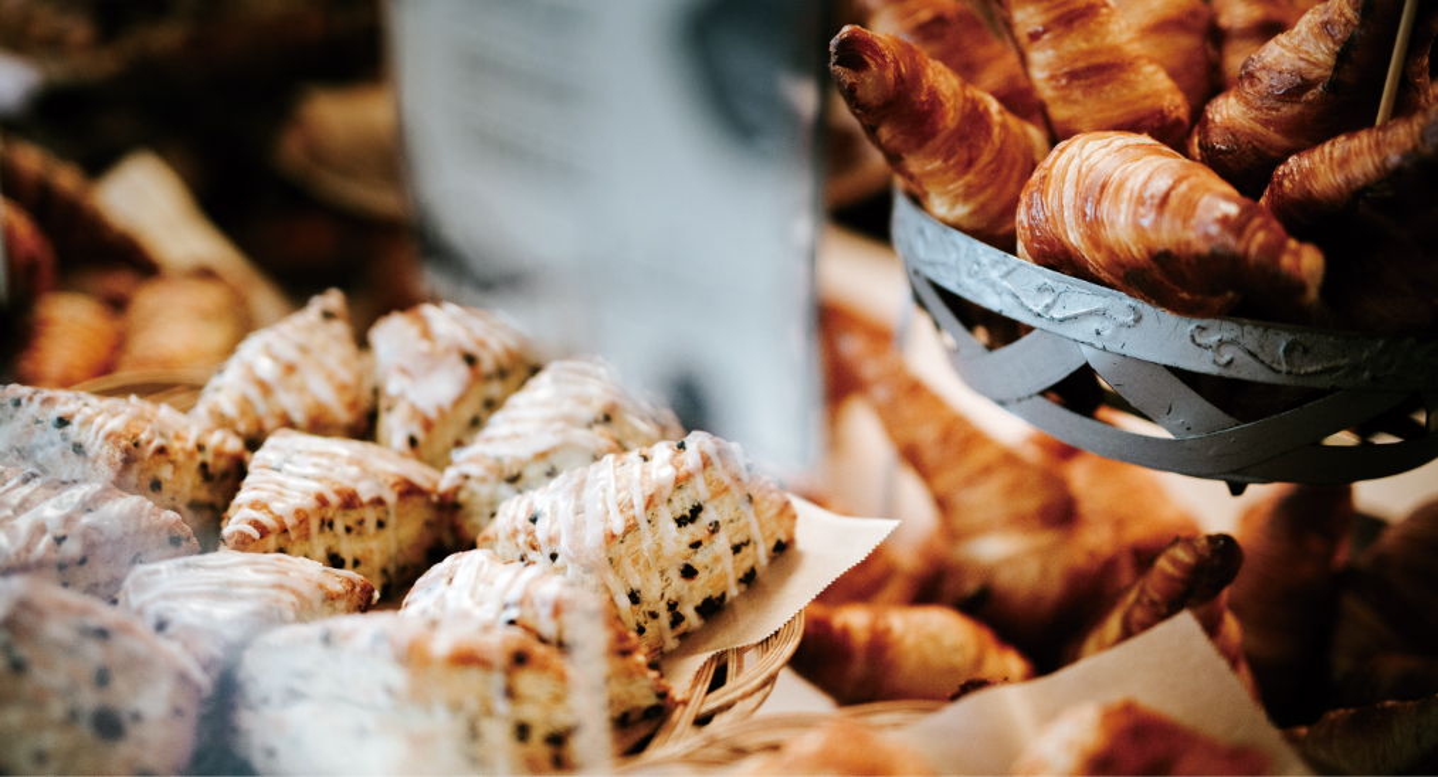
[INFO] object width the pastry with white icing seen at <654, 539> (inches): 3.1
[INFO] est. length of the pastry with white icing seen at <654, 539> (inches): 4.7
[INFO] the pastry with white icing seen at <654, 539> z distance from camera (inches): 14.6
